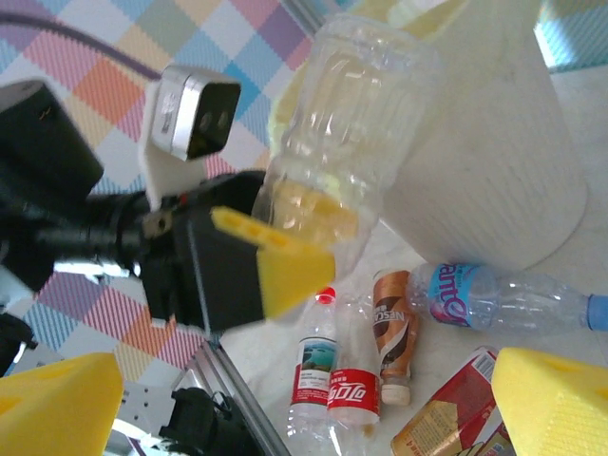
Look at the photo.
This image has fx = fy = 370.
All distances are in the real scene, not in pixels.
A straight line from pixel (484,323) to pixel (173,173) would be 34.5 cm long.
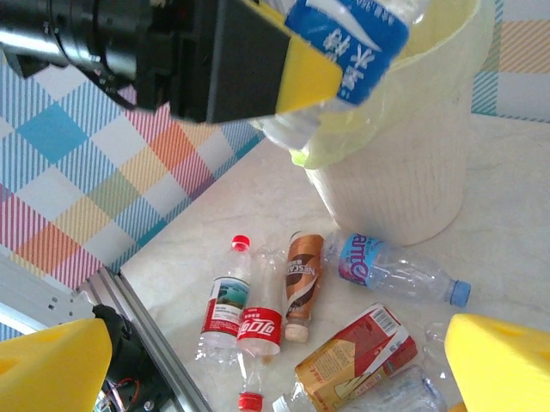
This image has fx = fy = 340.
A straight line from pixel (450,396) to pixel (407,324) would be 9.2 cm long.
